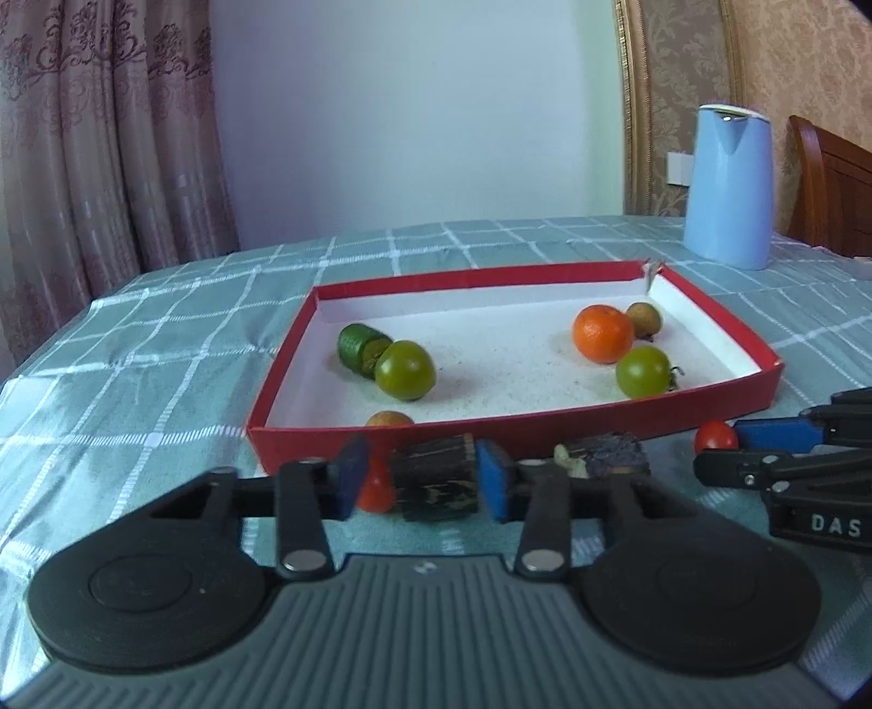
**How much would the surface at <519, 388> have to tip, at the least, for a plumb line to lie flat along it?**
89 degrees.

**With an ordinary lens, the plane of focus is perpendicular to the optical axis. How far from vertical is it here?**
31 degrees.

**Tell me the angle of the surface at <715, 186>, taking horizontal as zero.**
83 degrees.

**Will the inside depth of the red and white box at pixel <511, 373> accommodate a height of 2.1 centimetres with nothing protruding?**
Yes.

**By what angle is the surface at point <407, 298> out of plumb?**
18 degrees.

